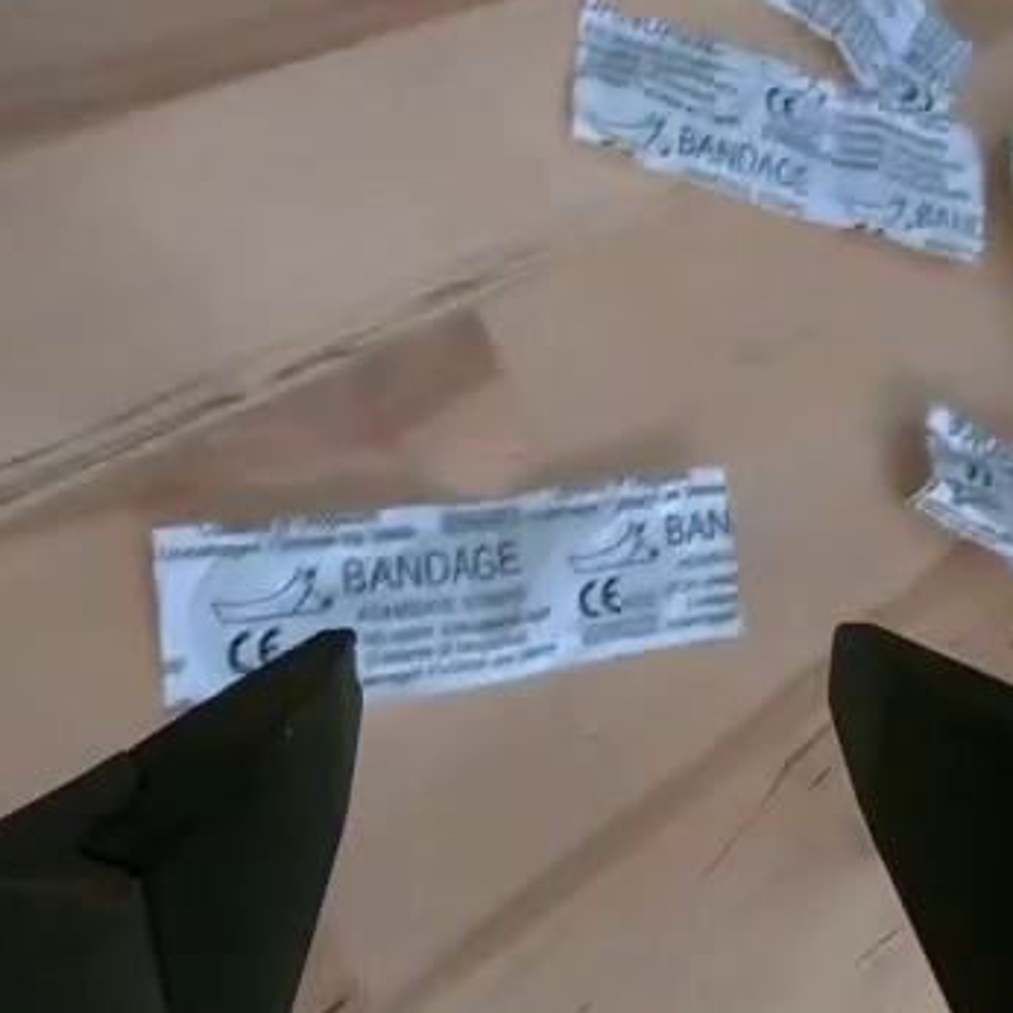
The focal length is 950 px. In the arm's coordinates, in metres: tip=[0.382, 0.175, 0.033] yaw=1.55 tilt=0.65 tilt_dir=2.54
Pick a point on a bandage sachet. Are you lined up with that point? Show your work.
Bandage sachet: pixel (443, 584)
Where the gripper would land if it went straight down: (501, 658)
Error right in the image: about -0.009 m
Error up in the image: about 0.011 m
Image right, in the arm's axes = (cos(yaw), sin(yaw)) = (cos(1.55), sin(1.55)) = (0.021, 1.000)
Image up, in the arm's axes = (-sin(yaw), cos(yaw)) = (-1.000, 0.021)
Move = error right * image right + error up * image up = -0.009 * (0.021, 1.000) + 0.011 * (-1.000, 0.021) = (-0.011, -0.009) m
Goal = tip + move = (0.382, 0.175) + (-0.011, -0.009) = (0.371, 0.166) m
Length of the move = sqrt((-0.011)^2 + (-0.009)^2) = 0.014 m
Lined up (within 0.02 m)? 0.014 < 0.02, so yes
